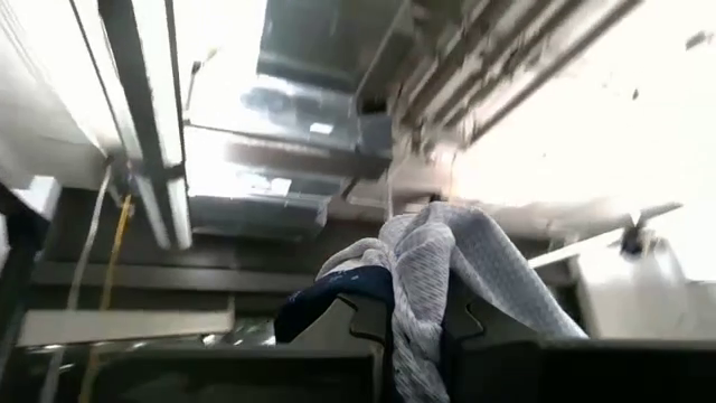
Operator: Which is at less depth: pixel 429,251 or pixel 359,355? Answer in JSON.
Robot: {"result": "pixel 359,355"}
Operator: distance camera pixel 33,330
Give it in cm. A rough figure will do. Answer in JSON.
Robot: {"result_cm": 296}
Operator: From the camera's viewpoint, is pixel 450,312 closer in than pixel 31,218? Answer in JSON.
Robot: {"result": true}
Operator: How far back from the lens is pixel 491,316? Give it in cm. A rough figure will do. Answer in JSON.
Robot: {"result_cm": 7}
